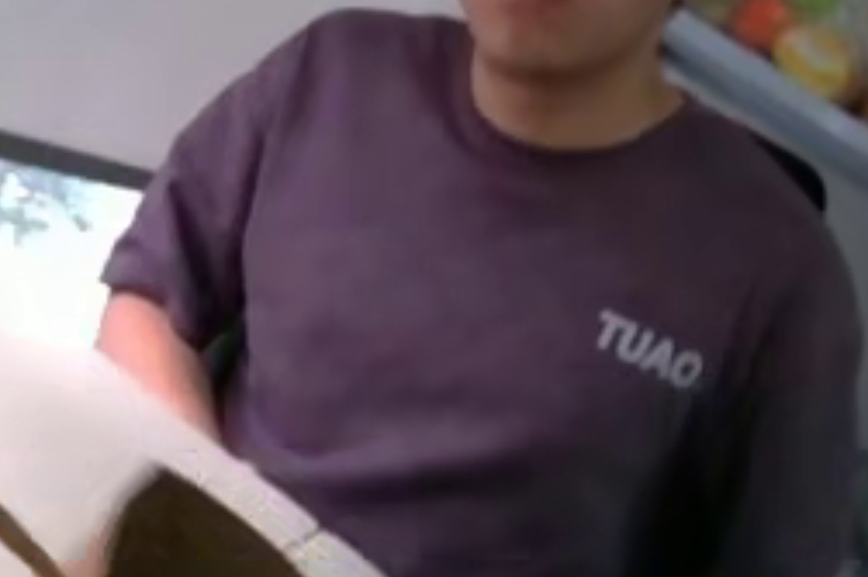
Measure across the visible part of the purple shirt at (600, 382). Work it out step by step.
Actual span ≈ 55.7 cm
Endpoints: (233, 83), (834, 572)
Apparent span = √((834 − 233)² + (572 − 83)²) = 775 px
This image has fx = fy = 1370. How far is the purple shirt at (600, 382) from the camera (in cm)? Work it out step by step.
Depth = focal length × actual span ÷ apparent span = 1370 × 55.7 ÷ 775 = 98.5 cm
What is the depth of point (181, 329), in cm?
103.3
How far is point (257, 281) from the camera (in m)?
1.02
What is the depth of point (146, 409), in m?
0.75
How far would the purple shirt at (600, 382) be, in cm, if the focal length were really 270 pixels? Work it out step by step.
Depth = focal length × actual span ÷ apparent span = 270 × 55.7 ÷ 775 = 19.4 cm
